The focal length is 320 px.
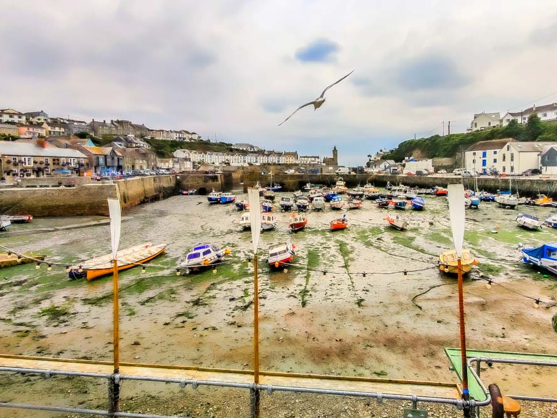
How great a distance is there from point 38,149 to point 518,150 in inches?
2800

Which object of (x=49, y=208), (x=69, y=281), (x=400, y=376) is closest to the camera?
(x=400, y=376)

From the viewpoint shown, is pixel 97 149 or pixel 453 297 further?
pixel 97 149

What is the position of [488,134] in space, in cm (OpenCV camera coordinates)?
(4479, -1584, 6795)

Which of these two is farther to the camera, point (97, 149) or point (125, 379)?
point (97, 149)

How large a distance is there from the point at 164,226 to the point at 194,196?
28980 millimetres

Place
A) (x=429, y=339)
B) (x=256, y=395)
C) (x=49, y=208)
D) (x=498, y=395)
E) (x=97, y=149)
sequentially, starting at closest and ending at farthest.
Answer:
(x=498, y=395)
(x=256, y=395)
(x=429, y=339)
(x=49, y=208)
(x=97, y=149)

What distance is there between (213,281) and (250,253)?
4.69 meters

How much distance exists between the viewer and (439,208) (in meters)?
34.4

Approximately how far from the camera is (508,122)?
78317mm

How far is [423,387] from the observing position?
4.57 metres

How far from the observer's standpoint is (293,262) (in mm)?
16504

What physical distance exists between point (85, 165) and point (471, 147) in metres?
70.0

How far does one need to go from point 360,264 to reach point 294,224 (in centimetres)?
896

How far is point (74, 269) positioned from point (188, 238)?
8.66m

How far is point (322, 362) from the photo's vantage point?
25.5ft

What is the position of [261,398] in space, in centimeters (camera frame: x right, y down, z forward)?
(-32, 362, 617)

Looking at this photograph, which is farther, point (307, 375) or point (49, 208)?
point (49, 208)

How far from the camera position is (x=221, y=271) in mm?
15391

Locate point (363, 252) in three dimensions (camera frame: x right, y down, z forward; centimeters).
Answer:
(491, 250, 1843)

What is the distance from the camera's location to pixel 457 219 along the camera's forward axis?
152 inches

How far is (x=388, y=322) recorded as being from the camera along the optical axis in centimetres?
992

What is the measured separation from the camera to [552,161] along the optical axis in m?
44.7
